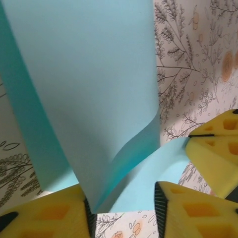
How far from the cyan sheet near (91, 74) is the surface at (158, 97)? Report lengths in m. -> 0.07 m
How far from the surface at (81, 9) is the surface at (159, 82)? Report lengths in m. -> 0.08 m
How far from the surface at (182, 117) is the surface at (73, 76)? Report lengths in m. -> 0.13 m
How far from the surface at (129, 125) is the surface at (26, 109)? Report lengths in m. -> 0.06 m
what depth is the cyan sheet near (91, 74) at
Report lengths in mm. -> 96 mm
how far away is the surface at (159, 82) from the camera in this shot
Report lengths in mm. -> 147 mm
